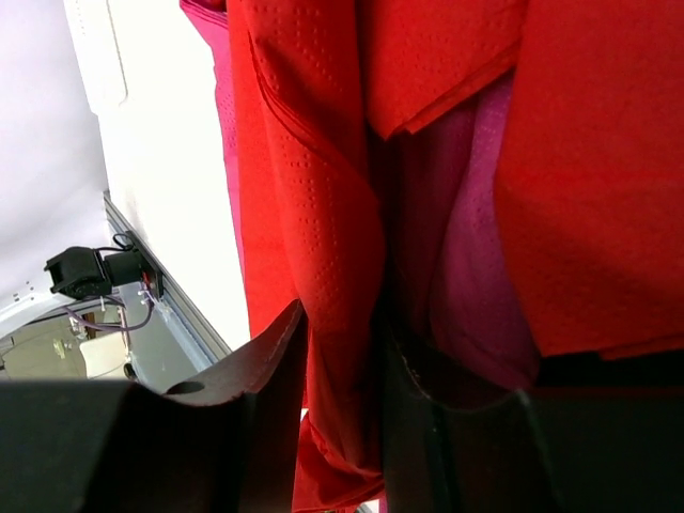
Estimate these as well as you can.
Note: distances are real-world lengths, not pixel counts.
Measured point to point, point column 480, row 65 and point column 211, row 262 are 52 centimetres apart.
Ranking point column 204, row 93 and point column 530, row 202 by depth, the farther comes out as point column 204, row 93.
In this image, the depth of point column 532, row 223 is roughly 7 centimetres.
Of point column 294, row 412 and point column 480, row 65, nearest the camera position is point column 480, row 65.
From the viewpoint of this photo, point column 211, row 262 is 56 centimetres away.
From where the picture was taken, point column 528, row 227 is about 7 centimetres away.
